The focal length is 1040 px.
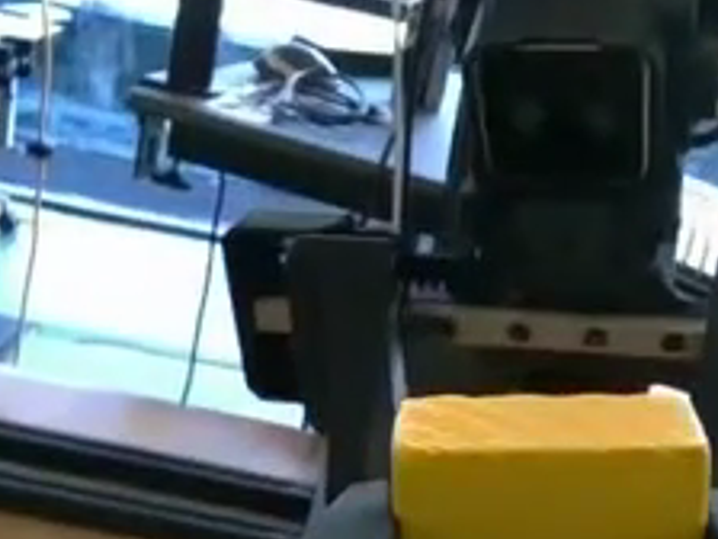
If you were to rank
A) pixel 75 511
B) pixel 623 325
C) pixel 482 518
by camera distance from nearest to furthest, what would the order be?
pixel 482 518
pixel 623 325
pixel 75 511

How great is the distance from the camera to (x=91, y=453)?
0.688 m

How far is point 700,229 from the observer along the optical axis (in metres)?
1.173

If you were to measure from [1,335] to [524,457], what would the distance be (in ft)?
8.119

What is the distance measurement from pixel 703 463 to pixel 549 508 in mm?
14

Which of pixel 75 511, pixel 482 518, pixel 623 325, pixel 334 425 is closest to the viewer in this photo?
pixel 482 518

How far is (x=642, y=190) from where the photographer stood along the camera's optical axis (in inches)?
10.86

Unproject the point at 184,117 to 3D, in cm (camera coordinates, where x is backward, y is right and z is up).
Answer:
(-108.2, -17.2, 15.1)

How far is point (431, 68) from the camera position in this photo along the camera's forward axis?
45.06 inches

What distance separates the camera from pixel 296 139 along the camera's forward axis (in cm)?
105.2

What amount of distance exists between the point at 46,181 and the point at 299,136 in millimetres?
2322

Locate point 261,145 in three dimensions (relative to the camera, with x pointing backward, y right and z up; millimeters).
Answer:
(-1061, -94, 121)

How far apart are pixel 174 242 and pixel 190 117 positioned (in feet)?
6.796

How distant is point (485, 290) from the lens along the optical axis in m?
0.281

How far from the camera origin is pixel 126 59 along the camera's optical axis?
323.7 cm

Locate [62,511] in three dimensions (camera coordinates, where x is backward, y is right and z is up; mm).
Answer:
(-649, -181, -150)

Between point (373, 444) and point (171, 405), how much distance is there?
1.818 ft

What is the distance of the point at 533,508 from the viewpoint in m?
0.091

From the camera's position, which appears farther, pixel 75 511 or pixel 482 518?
pixel 75 511

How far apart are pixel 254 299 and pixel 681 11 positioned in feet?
0.480

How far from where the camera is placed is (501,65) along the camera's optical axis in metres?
0.265

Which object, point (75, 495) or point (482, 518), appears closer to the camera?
point (482, 518)
